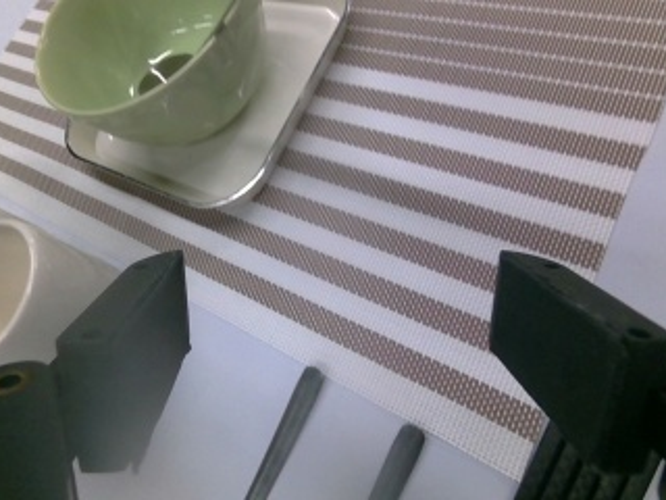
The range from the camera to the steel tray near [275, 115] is 0.24 m.
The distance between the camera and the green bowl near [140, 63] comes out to 0.26 m.
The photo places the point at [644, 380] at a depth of 0.07 m.
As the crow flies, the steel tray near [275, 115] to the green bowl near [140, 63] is 0.10 m.
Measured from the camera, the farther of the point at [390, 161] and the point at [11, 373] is the point at [390, 161].
